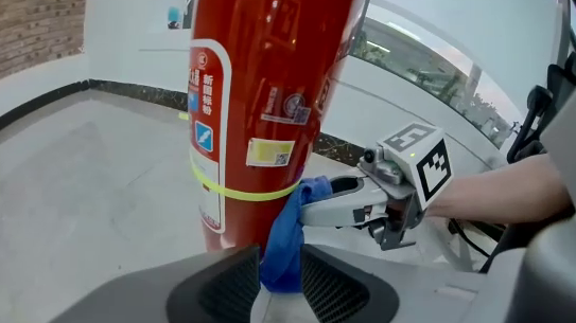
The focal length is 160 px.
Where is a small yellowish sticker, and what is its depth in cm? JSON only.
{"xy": [271, 154], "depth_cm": 11.5}
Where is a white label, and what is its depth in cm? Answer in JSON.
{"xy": [207, 128], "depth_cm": 10.7}
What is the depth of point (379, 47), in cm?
61.1
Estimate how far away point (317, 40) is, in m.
0.076
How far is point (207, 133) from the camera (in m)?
0.110
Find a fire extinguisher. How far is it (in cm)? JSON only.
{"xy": [280, 38], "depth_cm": 7.2}
